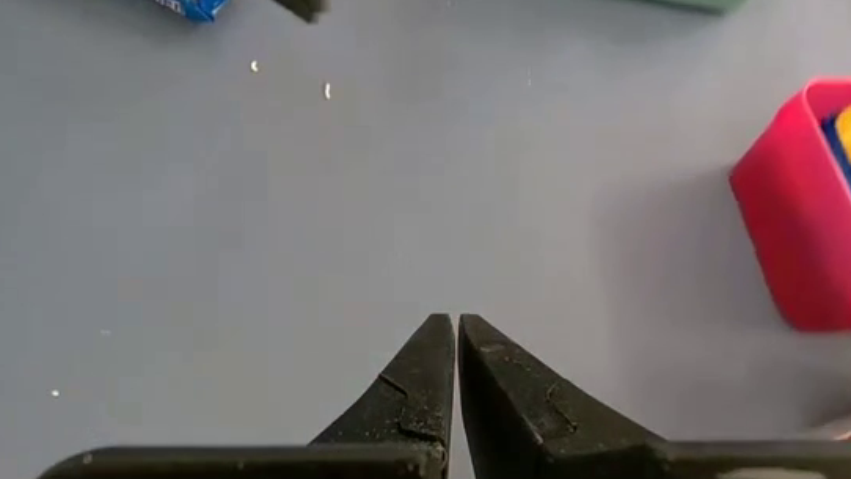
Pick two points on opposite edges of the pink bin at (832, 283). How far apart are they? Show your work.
True size: about 13.0 cm
Edges: (825, 79), (825, 330)
Apparent size = 330 - 79 = 251 px
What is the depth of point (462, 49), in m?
0.332
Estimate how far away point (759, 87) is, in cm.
35.3
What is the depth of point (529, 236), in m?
0.283
